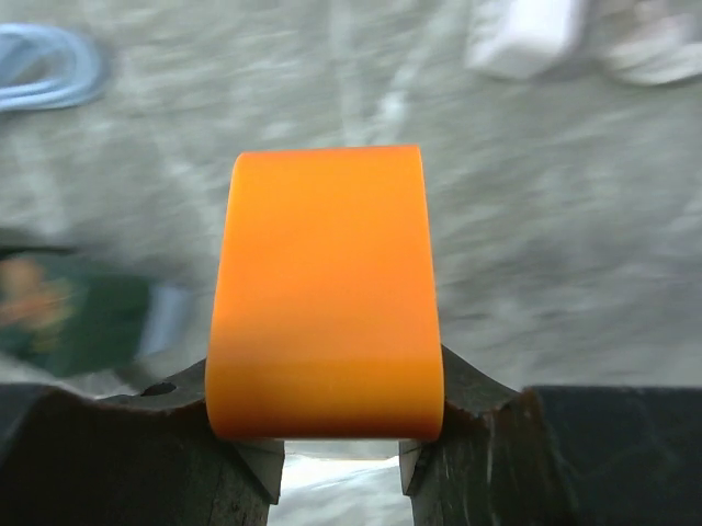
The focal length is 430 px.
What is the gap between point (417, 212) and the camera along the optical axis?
85 millimetres

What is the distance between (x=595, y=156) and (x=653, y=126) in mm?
34

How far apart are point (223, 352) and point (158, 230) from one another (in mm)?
257

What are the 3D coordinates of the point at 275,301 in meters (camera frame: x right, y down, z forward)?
(-0.015, 0.007, 0.078)

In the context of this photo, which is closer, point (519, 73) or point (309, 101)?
point (519, 73)

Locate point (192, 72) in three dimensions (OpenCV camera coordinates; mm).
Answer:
(-118, -133, 302)

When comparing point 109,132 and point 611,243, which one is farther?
point 109,132

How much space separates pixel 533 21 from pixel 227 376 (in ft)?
0.725

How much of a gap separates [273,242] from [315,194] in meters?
0.014

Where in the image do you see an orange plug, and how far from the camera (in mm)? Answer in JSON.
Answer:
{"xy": [325, 292], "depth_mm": 79}

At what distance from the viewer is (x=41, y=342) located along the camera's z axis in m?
0.212

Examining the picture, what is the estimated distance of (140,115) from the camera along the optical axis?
309mm

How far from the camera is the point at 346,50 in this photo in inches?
10.97

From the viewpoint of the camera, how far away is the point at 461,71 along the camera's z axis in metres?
0.262

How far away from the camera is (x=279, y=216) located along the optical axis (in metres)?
0.087

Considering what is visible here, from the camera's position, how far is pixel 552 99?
0.819 ft

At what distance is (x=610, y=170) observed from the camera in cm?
24.1

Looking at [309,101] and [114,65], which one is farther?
[114,65]
